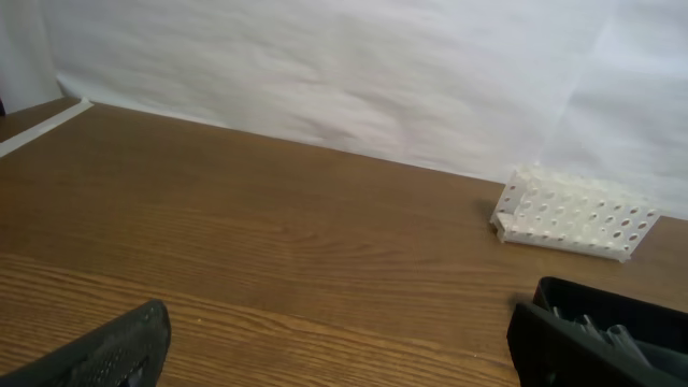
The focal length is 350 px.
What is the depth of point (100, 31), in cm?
59.5
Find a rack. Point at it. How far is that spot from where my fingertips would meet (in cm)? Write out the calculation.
Where the fingertips would meet: pixel (337, 323), depth ~ 9.6 cm
Rack: pixel (573, 211), depth ~ 43.9 cm
Ahead = object depth - fingertip depth = 43.9 - 9.6 = 34.3 cm
Right of the fingertips ~ 30.1 cm
Down from the fingertips ~ -1.4 cm
Total distance = sqrt(ahead**2 + right**2 + down**2) = sqrt(34.3**2 + 30.1**2 + (-1.4)**2) = 45.7 cm
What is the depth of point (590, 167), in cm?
59.9
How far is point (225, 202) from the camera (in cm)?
44.1
